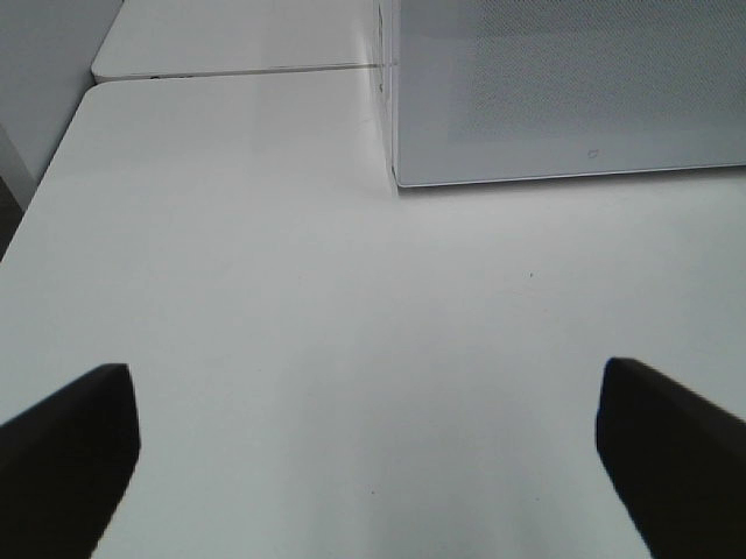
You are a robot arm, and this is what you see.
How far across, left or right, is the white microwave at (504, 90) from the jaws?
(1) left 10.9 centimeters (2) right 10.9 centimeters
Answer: 2
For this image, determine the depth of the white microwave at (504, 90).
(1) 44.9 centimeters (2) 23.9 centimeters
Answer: 1
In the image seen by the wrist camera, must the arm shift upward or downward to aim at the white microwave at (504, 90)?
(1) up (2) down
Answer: 1
